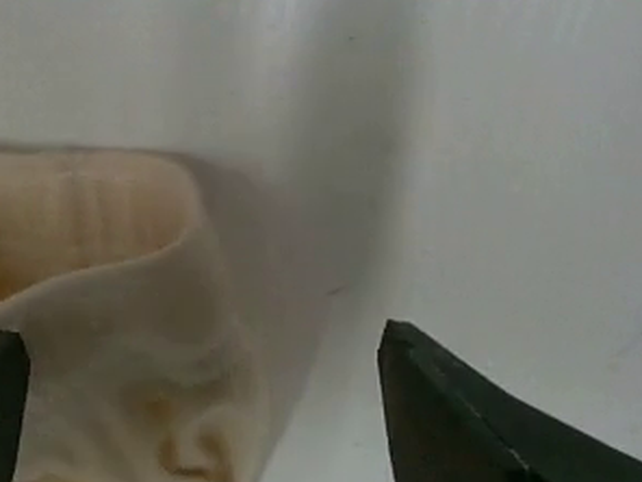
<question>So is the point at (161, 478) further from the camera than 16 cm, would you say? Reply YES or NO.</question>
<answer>YES</answer>
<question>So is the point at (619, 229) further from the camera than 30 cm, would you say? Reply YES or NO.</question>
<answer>NO</answer>
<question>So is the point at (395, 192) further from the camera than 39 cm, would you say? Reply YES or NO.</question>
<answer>NO</answer>
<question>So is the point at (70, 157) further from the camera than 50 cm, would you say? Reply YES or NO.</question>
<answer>NO</answer>
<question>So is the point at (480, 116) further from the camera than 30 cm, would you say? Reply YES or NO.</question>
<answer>NO</answer>
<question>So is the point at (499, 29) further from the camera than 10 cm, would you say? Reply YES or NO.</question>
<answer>YES</answer>
